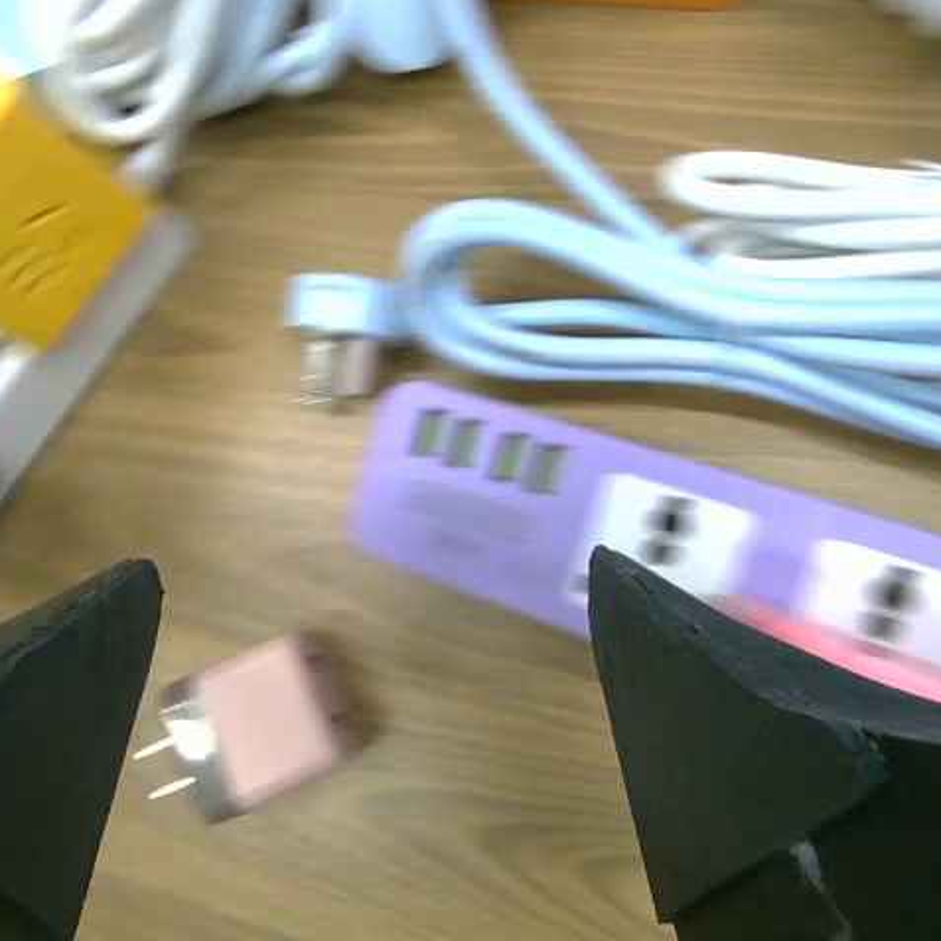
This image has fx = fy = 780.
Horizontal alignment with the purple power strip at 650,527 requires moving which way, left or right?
Right.
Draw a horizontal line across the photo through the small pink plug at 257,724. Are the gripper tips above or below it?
Above.
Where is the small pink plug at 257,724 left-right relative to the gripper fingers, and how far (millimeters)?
Left by 33 millimeters.
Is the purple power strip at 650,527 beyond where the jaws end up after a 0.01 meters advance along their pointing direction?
Yes.
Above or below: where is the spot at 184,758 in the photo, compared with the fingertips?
Below.
